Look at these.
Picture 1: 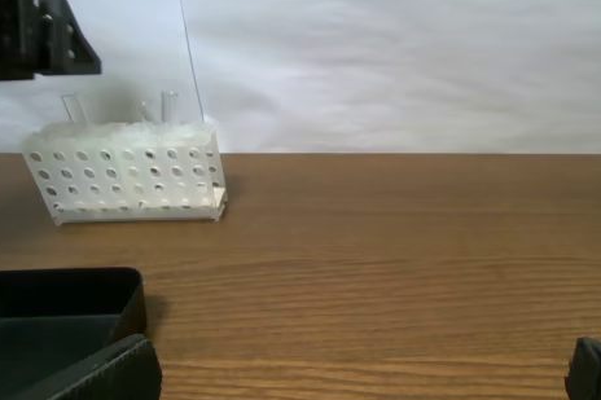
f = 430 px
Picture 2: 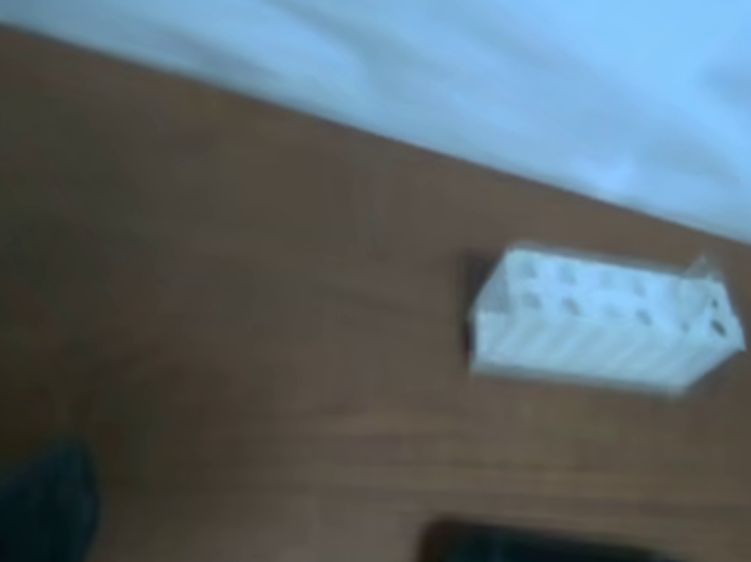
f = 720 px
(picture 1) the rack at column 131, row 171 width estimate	10.1 cm
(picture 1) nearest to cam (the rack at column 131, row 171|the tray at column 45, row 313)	the tray
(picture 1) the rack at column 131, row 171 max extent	18.8 cm
